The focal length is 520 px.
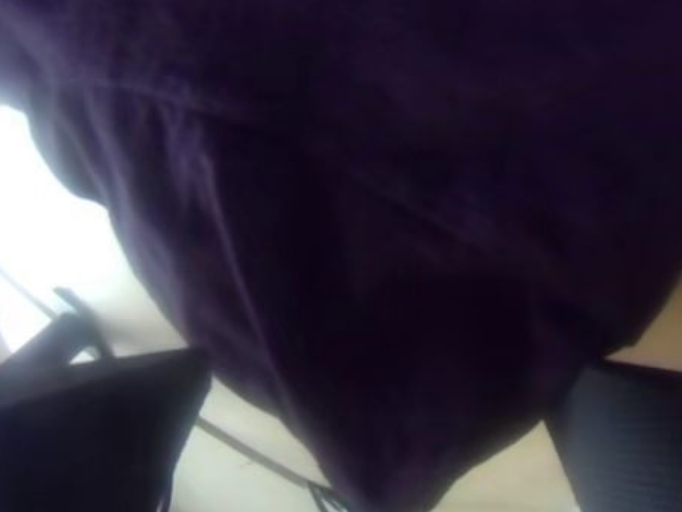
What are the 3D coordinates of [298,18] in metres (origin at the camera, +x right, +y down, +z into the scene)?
(-0.008, -0.041, 0.084)

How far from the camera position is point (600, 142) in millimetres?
75

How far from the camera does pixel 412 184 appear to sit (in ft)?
0.29

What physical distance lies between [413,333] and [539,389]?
0.03 m

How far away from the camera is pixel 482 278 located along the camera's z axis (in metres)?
0.09

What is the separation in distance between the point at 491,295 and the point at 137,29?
0.09m

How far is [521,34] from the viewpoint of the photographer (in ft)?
0.24

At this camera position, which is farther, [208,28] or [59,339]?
[59,339]

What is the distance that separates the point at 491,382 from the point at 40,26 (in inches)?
5.45

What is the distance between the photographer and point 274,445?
0.832ft

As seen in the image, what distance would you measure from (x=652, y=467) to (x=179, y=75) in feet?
0.35

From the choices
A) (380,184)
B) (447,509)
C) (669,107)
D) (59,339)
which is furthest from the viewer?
(59,339)

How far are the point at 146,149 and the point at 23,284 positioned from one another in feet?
1.03

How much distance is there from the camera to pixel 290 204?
0.09 m

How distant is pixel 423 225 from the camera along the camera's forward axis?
0.293ft

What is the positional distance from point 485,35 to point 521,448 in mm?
140

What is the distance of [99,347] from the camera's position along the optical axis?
303mm

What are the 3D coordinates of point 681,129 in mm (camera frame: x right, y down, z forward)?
(55, -20, 70)

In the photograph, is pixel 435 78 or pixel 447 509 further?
pixel 447 509

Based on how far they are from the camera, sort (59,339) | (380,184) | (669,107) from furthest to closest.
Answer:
(59,339) > (380,184) > (669,107)

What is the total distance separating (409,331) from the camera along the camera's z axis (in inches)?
3.69

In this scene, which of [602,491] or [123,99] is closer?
[602,491]

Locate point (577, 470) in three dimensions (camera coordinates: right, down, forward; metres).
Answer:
(0.044, 0.041, 0.085)
